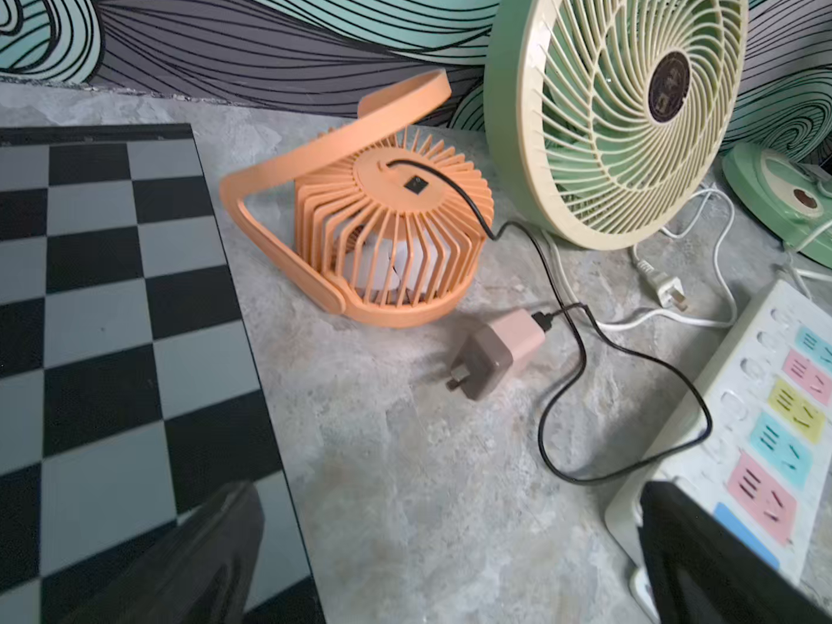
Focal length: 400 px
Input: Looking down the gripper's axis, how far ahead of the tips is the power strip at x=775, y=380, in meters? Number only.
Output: 0.150
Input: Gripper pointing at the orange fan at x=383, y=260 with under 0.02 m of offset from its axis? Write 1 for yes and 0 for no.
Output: 0
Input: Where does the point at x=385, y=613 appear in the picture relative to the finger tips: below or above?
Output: below
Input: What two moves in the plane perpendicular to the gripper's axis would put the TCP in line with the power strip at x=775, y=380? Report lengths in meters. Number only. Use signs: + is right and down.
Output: [0.225, 0.095]
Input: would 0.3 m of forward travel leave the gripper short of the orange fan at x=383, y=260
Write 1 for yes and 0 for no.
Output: 0
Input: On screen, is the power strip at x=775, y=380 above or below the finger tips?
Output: above
